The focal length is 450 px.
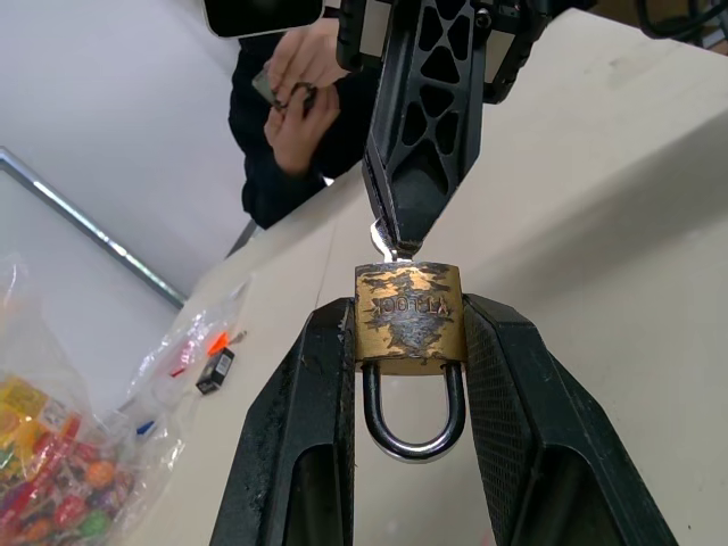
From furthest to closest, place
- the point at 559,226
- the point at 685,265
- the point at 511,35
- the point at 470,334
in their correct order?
the point at 559,226
the point at 685,265
the point at 511,35
the point at 470,334

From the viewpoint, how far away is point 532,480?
0.06m

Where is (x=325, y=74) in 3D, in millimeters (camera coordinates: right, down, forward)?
(-45, -230, 510)

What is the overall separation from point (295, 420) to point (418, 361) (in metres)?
0.04

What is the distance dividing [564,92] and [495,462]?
44.3 centimetres

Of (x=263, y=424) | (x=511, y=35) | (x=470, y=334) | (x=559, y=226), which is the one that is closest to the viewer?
(x=263, y=424)

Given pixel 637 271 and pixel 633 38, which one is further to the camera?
pixel 633 38

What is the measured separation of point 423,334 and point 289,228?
0.74 meters

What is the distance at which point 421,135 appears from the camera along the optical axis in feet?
0.38

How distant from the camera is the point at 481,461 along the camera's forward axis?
3.27 inches

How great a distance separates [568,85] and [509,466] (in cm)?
45.6

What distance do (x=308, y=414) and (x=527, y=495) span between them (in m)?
0.03

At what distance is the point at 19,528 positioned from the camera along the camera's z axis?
378 mm

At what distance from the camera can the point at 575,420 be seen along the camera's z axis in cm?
6.2

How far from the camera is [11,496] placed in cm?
37.2

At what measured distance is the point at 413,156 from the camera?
0.377 ft

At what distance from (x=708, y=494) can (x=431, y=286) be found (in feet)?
0.43

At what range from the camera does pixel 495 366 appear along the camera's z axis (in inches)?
2.92

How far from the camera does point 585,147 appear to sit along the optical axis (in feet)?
1.11

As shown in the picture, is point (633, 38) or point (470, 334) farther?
point (633, 38)

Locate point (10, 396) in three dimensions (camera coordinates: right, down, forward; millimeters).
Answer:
(-308, 105, 385)

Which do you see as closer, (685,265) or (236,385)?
(685,265)

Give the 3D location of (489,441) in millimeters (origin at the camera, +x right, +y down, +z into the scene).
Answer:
(21, 29, 77)
